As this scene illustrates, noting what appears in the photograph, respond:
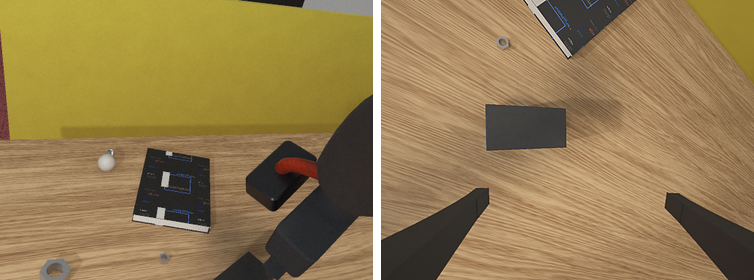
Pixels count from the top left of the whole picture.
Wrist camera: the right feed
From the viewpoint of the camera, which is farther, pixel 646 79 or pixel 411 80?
pixel 646 79

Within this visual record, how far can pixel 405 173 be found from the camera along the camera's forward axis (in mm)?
230

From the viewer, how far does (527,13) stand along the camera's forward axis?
0.29 m

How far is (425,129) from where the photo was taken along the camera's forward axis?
9.38 inches

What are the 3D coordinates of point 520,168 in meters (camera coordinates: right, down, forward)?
(-0.075, 0.045, 0.288)

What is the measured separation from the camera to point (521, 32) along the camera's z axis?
0.29 m

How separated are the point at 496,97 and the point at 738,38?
3.433ft

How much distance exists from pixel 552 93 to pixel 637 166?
0.23m

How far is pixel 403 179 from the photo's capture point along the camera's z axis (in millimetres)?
229

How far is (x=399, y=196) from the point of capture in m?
0.23

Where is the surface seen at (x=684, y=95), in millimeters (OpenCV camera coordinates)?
(287, -109, 449)

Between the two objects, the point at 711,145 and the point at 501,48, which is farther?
the point at 711,145

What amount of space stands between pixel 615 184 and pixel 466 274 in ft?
0.92

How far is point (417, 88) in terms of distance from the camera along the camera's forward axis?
0.23m

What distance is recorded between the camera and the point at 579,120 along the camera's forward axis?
0.33m

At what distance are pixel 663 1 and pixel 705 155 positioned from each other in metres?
0.39

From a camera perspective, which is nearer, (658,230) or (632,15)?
(632,15)
